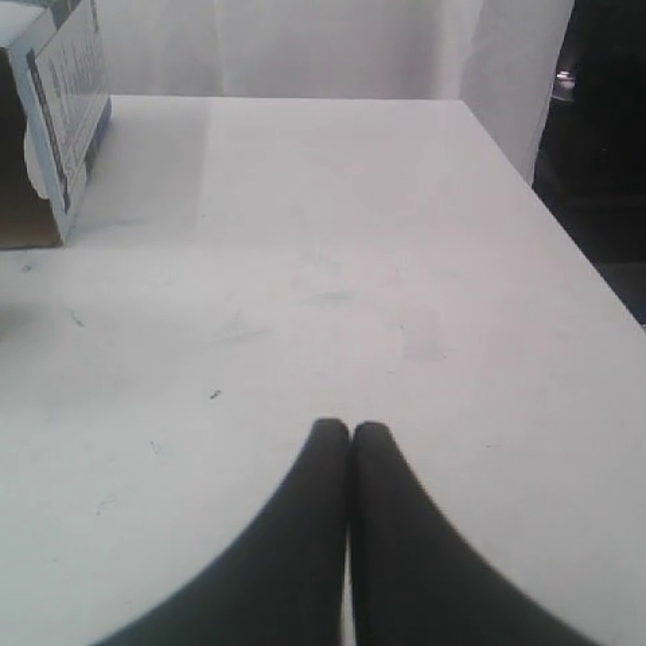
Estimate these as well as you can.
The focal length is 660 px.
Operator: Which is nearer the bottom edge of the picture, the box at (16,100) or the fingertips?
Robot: the fingertips
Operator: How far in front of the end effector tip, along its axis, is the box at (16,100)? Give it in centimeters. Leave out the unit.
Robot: 31.6
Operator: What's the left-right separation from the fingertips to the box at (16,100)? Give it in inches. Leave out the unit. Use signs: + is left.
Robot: 7.7
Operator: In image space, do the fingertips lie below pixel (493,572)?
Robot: no
